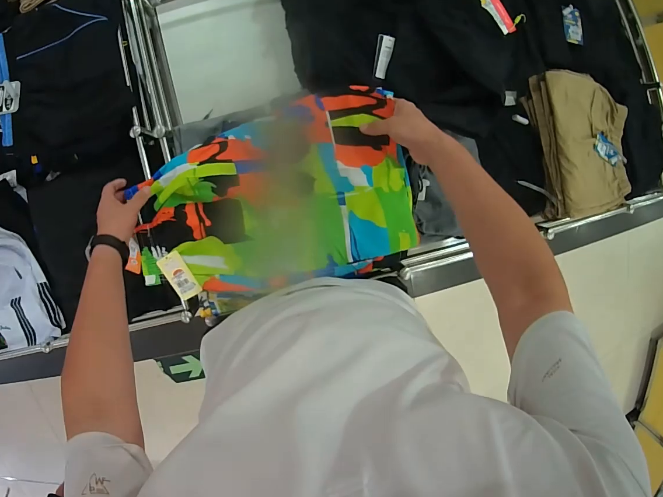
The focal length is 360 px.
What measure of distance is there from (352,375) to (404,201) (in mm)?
372

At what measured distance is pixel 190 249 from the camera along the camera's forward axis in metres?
0.567

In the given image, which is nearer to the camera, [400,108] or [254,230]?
[400,108]

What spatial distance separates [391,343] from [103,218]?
448mm

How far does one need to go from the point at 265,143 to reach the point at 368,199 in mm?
189

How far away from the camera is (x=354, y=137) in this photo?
562 mm

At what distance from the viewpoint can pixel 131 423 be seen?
30.4 centimetres

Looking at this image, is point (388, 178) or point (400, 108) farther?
point (388, 178)

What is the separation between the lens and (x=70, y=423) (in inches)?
10.59

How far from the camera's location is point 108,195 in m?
0.489

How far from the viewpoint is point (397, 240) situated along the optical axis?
590 millimetres

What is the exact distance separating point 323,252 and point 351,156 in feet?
0.548

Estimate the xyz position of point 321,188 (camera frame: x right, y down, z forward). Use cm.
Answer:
(-1.6, -9.9, 58.4)

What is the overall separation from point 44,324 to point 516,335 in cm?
90.3

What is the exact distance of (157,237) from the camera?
55.2cm

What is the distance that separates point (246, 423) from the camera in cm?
24.3

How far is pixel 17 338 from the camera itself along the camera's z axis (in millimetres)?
622

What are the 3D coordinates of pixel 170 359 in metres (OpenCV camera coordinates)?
(-0.765, 0.530, 1.543)

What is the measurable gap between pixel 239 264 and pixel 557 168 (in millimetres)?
772

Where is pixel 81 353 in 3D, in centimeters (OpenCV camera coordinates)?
(-28.3, 11.7, 32.6)
